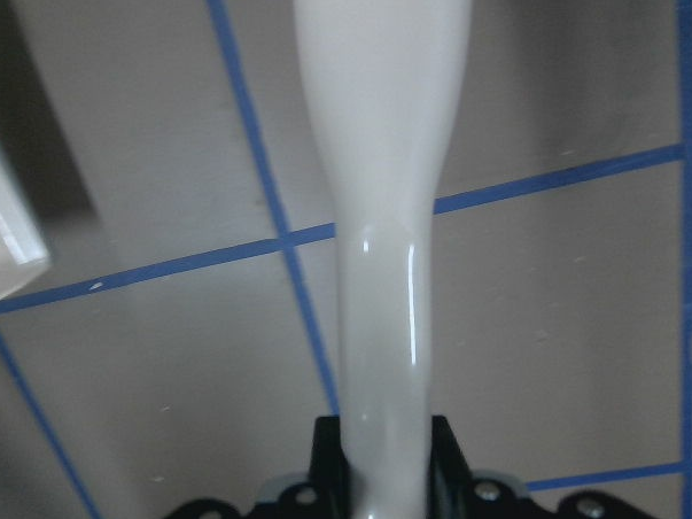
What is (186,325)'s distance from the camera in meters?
0.382

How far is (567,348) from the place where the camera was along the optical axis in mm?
363

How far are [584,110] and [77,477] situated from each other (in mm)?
480

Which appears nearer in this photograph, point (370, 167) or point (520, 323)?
point (370, 167)

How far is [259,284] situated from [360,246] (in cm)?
24.7

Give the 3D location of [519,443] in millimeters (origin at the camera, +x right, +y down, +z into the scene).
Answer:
(129, 137, 399)

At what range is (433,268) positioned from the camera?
1.139 feet

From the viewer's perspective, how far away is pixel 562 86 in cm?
29.7

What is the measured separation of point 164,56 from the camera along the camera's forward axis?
0.307 metres

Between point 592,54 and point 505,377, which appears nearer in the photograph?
point 592,54

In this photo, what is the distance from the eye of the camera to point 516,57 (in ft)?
0.963

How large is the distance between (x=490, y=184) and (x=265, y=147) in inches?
5.45

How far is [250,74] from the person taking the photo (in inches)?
12.10

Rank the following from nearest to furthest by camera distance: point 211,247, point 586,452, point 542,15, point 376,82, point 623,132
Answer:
point 376,82, point 542,15, point 623,132, point 211,247, point 586,452

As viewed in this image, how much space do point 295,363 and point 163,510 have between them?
0.662 feet

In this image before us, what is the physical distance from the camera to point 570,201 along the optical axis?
1.059 ft

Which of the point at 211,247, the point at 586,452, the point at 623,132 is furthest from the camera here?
the point at 586,452

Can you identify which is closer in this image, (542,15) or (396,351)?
(396,351)

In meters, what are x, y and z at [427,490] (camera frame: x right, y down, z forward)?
(0.021, 0.060, 0.137)

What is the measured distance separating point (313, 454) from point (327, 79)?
3.57 inches

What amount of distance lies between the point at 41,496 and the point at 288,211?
0.359m

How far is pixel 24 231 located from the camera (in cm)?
35.6

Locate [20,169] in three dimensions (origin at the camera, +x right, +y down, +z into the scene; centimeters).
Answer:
(-21.3, -5.9, 34.5)
